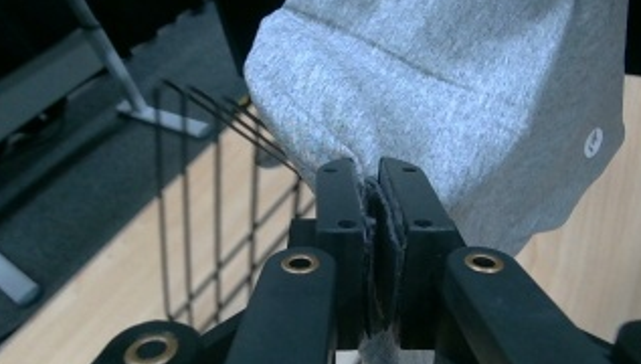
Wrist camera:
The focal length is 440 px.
Which of the point at (557, 320) and the grey fabric @ (453, 71) is the camera farther from?
=> the grey fabric @ (453, 71)
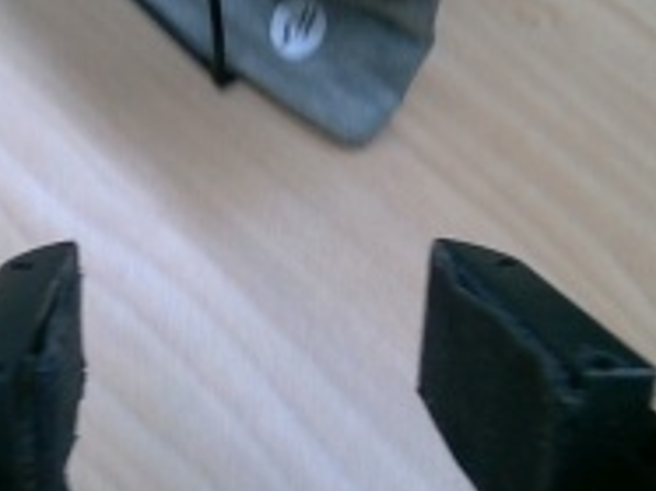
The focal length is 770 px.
Which of the point at (19, 159) and the point at (464, 128) is the camera farther from?
=> the point at (464, 128)
